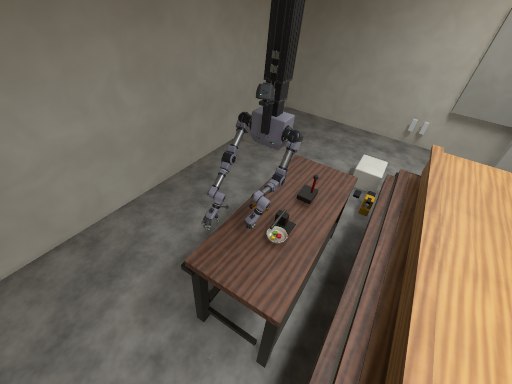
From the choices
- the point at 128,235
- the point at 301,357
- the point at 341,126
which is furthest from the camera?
the point at 341,126

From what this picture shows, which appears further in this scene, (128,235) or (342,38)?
(342,38)

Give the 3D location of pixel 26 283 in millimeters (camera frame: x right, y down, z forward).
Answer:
(-2064, 823, 2277)

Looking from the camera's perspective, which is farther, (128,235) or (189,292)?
(128,235)

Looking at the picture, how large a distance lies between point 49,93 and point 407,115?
18.067 feet

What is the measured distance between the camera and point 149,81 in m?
2.765

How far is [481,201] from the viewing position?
1958mm

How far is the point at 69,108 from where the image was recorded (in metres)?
2.205

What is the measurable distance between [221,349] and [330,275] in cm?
126.5

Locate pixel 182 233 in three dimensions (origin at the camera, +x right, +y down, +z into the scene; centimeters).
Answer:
(-83.3, 47.1, 287.0)

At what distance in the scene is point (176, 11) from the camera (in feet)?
8.894

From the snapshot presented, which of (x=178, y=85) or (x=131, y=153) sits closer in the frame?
(x=131, y=153)

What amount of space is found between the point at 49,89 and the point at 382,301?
2906 mm

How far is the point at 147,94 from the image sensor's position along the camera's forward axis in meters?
2.807

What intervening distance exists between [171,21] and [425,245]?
3.110 m

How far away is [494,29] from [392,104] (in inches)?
64.84

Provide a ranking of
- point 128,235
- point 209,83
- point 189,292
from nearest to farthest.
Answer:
point 189,292
point 128,235
point 209,83

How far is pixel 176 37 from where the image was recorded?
283.6 centimetres

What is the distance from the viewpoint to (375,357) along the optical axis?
4.362 ft

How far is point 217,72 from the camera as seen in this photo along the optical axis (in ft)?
11.934

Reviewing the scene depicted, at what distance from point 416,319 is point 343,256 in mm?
1690

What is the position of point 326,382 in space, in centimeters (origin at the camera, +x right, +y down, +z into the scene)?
(35.8, 96.7, 128.5)

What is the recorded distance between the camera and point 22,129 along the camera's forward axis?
6.508 ft
